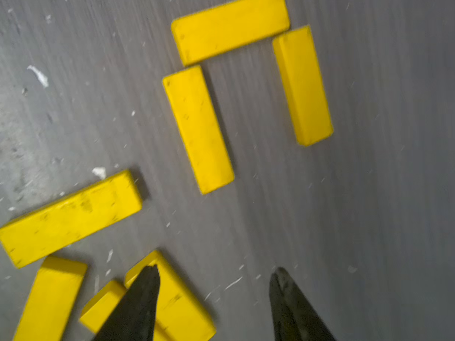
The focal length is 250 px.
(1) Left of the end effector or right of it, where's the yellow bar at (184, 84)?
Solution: Confirmed: left.
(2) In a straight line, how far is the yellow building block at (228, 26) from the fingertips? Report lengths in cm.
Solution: About 15.4cm.
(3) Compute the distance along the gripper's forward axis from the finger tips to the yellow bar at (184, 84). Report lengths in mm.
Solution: The yellow bar at (184, 84): 114mm.
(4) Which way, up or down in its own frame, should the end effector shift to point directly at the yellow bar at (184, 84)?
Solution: It's up in the gripper's frame.
